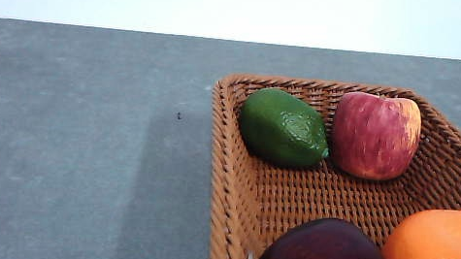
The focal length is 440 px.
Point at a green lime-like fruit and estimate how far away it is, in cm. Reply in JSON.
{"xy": [282, 129], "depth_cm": 34.8}
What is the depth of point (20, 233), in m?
0.291
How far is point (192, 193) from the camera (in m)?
0.351
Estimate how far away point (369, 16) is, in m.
0.703
